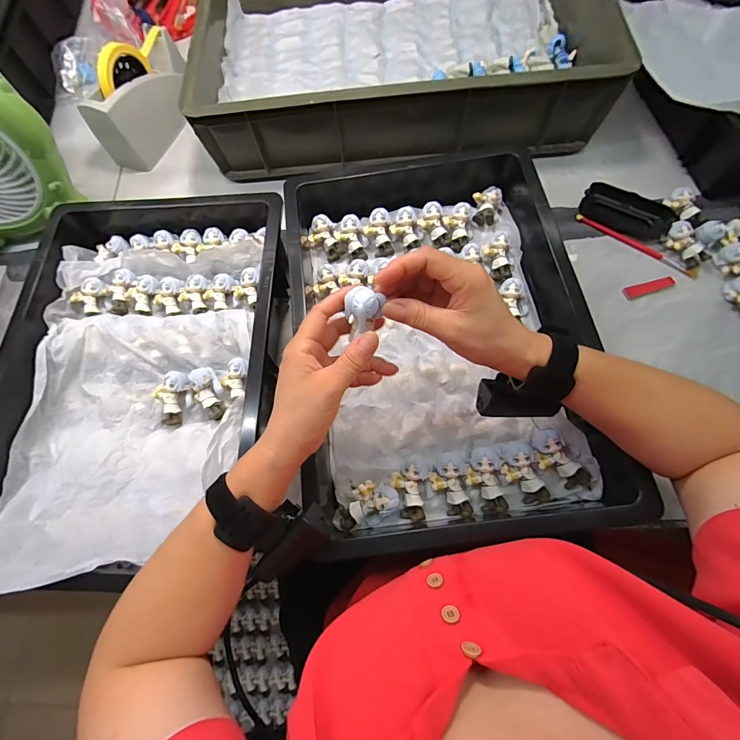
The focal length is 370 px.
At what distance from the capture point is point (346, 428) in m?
0.392

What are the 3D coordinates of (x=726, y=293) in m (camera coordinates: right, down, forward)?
(0.417, -0.090, 0.441)

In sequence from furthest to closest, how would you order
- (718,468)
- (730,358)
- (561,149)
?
(561,149) → (730,358) → (718,468)

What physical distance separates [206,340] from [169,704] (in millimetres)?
323

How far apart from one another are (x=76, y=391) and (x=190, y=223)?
260 mm

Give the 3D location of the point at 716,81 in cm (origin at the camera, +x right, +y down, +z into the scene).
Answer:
(39.2, -32.8, 42.6)

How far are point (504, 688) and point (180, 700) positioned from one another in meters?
0.200

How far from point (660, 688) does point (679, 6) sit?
768 mm

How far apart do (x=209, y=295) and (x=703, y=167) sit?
2.165 ft

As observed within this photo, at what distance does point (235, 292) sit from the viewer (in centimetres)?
46.0

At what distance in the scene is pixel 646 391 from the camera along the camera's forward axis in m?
0.287

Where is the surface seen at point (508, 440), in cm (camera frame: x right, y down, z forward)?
(14.9, 7.6, 40.0)

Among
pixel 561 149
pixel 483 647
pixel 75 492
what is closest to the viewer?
pixel 483 647

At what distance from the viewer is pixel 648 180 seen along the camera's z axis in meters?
0.506

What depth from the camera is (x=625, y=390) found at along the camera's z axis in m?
0.286

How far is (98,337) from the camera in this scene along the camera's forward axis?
431 mm

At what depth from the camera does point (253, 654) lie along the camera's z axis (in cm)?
90.5

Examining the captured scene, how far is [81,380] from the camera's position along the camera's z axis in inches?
16.89

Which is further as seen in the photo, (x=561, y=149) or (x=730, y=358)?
(x=561, y=149)

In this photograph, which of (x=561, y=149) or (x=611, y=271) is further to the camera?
(x=561, y=149)

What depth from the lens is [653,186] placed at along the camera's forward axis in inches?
19.74

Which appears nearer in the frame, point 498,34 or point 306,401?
point 306,401

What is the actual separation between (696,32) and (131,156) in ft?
2.704
